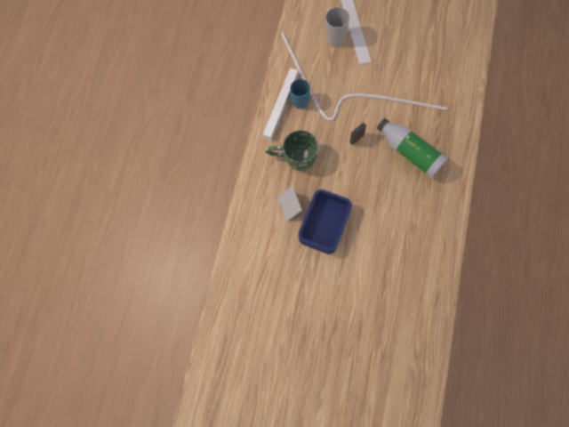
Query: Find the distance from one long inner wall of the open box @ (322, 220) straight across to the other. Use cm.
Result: about 7 centimetres
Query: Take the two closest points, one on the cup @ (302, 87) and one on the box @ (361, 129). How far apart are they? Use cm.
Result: about 13 centimetres
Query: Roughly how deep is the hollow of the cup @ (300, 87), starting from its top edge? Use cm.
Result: about 6 centimetres
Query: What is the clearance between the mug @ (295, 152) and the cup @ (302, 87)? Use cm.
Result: about 8 centimetres
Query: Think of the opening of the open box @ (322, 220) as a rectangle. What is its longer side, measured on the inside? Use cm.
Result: about 11 centimetres
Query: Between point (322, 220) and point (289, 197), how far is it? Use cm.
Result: about 9 centimetres
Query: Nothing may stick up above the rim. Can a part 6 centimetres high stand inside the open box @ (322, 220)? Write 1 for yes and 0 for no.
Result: 0
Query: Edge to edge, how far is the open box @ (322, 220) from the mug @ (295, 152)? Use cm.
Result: about 6 centimetres
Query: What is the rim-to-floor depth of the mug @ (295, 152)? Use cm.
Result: about 6 centimetres
